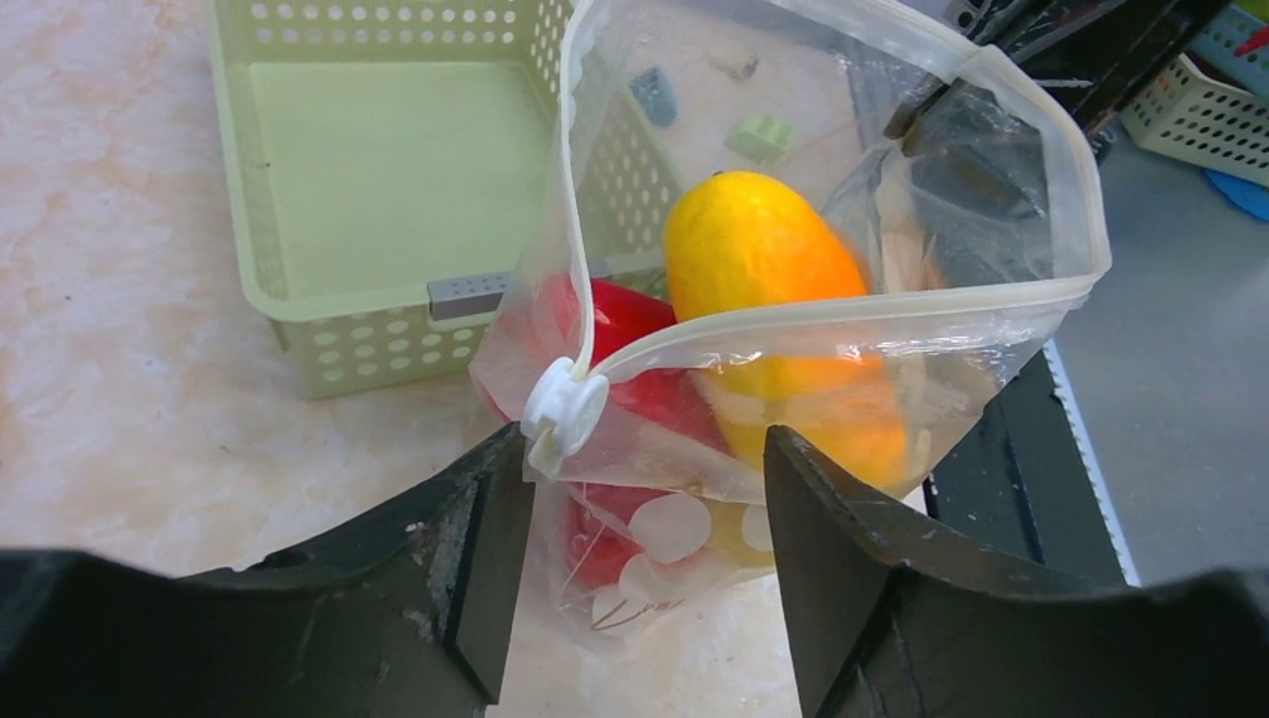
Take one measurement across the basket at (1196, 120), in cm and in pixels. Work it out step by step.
Real size: about 9.0 cm
Edges: (1191, 163), (1217, 82)
Apparent size = sqrt((1217 - 1191)^2 + (163 - 82)^2) = 85 px
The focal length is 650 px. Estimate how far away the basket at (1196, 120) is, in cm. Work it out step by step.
Distance from the camera = focal length * real size / apparent size = 650 * 9.0 / 85 = 68.8 cm
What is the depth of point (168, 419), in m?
0.289
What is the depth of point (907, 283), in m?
0.207
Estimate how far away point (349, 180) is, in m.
0.394
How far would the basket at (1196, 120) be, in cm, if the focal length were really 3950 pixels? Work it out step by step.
Distance from the camera = focal length * real size / apparent size = 3950 * 9.0 / 85 = 418.2 cm
